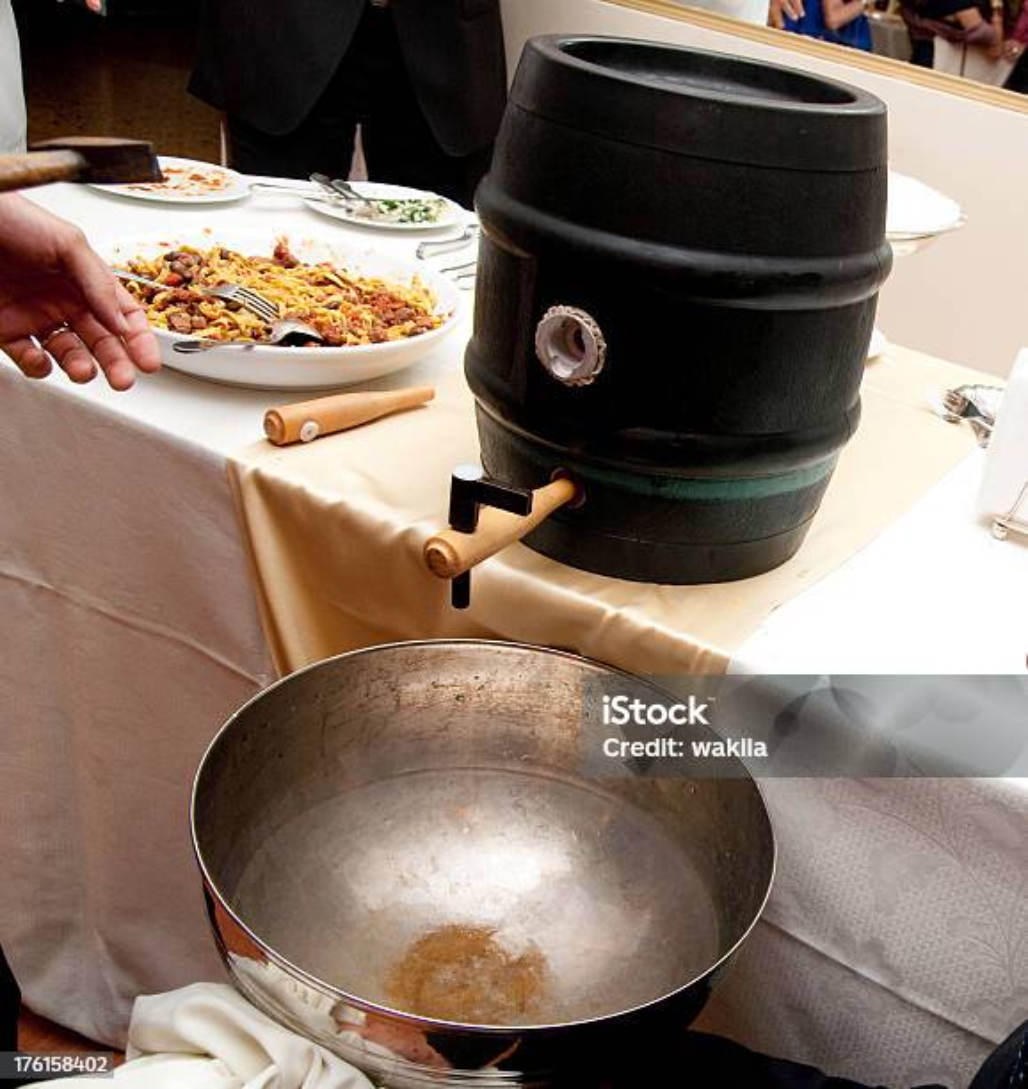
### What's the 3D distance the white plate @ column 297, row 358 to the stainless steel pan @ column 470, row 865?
Roughly 0.53 m.

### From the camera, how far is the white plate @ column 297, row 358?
Roughly 1.77 m.

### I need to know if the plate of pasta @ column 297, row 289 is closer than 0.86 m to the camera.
No.

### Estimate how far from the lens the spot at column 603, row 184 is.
Roughly 1.41 m.

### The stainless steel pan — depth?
Roughly 1.51 m.

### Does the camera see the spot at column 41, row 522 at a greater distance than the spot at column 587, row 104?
Yes.

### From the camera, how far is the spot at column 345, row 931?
Roughly 1.45 m.

